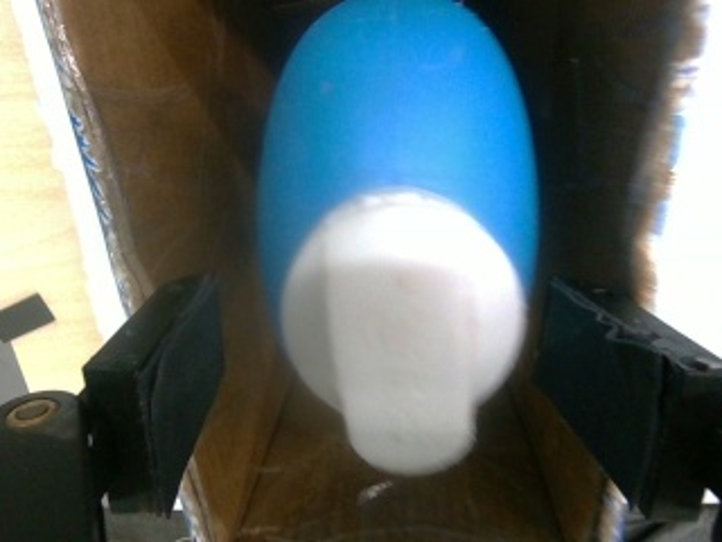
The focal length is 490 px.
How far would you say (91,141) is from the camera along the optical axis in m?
0.09

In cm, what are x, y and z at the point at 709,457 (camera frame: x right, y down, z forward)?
(4.6, 2.5, 6.7)

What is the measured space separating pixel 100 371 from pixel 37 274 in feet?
0.95

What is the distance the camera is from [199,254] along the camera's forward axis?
0.12m

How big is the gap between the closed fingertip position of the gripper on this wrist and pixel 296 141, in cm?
4.9

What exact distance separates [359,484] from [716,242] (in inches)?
8.69

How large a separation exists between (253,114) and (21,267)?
0.22 m

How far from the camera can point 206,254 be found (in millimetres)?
128

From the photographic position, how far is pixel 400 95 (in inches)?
2.70

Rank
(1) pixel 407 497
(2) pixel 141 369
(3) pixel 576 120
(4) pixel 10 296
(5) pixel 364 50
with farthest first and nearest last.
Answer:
(4) pixel 10 296
(1) pixel 407 497
(3) pixel 576 120
(5) pixel 364 50
(2) pixel 141 369

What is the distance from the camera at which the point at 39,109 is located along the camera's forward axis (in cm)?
25.4

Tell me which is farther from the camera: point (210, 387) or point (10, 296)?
point (10, 296)

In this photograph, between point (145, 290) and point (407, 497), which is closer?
point (145, 290)

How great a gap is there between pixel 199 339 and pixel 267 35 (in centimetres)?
15.4

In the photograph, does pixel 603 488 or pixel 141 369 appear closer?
pixel 141 369

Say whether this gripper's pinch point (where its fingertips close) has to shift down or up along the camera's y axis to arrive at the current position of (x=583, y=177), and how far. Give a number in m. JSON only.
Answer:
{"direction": "up", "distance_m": 0.028}

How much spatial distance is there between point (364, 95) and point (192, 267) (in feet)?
0.23

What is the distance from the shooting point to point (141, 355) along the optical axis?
0.06m

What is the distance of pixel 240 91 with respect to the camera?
0.16 metres

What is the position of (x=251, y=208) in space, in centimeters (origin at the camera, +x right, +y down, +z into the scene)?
(-3.7, -2.1, 16.2)

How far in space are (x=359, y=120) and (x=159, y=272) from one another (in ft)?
0.19

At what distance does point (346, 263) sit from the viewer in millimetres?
63

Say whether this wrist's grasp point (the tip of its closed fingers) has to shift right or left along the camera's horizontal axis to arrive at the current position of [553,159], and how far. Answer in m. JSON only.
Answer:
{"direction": "right", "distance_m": 0.046}

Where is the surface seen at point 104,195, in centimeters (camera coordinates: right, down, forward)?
(-4.9, -1.4, 9.0)

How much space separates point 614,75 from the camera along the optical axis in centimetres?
9.4

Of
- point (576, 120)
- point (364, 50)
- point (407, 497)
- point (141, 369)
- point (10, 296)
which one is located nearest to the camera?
point (141, 369)

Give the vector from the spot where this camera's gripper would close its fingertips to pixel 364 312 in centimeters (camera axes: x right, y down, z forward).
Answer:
(-0.2, -0.2, -5.0)
